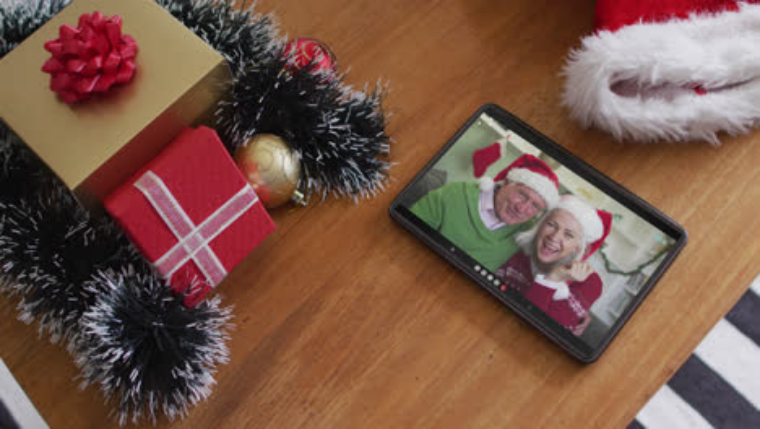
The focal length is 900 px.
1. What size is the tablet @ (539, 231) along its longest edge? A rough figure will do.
23 centimeters
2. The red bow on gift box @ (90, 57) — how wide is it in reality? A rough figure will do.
8 centimeters
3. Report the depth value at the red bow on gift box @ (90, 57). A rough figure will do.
75 centimeters
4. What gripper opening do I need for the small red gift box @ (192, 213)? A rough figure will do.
11 centimeters
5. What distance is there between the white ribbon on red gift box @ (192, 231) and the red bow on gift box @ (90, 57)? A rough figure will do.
17 centimeters
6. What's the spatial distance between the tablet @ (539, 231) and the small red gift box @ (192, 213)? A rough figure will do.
31 centimeters
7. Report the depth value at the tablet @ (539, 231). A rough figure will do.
81 centimeters
